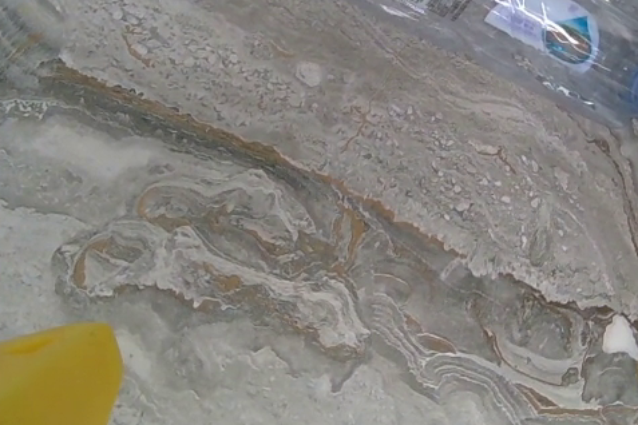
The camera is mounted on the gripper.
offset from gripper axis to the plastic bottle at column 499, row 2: Right 4 centimeters and up 4 centimeters
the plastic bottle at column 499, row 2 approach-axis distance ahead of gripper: 13 centimeters
